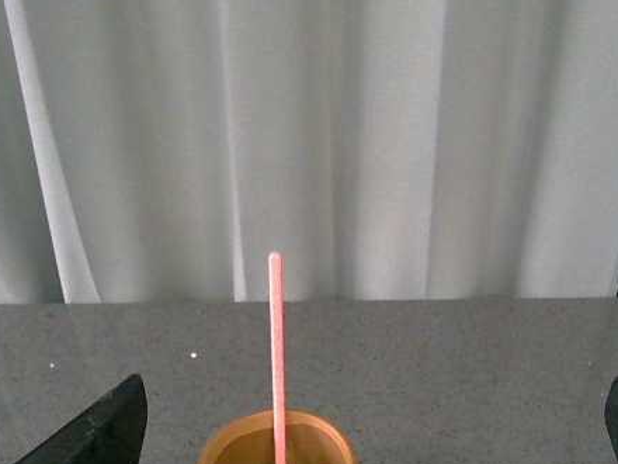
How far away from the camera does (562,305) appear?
24.94 inches

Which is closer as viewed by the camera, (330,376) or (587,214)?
(330,376)

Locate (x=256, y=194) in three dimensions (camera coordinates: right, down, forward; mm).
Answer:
(-55, -38, 590)

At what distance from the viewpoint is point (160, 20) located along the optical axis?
54.5cm

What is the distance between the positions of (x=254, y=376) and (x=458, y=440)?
0.654 ft

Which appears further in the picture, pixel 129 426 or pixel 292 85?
pixel 292 85

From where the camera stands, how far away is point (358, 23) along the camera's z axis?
0.533m

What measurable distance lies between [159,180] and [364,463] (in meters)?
0.367

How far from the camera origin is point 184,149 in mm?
612

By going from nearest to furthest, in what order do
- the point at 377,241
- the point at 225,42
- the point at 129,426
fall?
the point at 129,426 → the point at 225,42 → the point at 377,241

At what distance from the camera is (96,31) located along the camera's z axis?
1.709 feet

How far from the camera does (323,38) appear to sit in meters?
0.540

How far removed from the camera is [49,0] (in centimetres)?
49.1

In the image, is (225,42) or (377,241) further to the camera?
(377,241)

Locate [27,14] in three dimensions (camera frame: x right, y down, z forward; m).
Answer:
(-0.239, -0.184, 0.487)

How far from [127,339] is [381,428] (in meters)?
0.289

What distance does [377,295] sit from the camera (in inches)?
26.05

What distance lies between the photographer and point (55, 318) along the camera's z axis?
2.066 feet

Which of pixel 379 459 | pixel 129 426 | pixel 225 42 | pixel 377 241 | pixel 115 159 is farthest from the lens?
pixel 377 241

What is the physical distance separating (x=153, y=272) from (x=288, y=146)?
0.228 m

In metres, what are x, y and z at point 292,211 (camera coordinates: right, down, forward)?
(-0.017, -0.021, 0.609)

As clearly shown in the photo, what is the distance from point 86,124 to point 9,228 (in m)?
0.172

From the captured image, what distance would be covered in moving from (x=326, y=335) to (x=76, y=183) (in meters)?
0.302
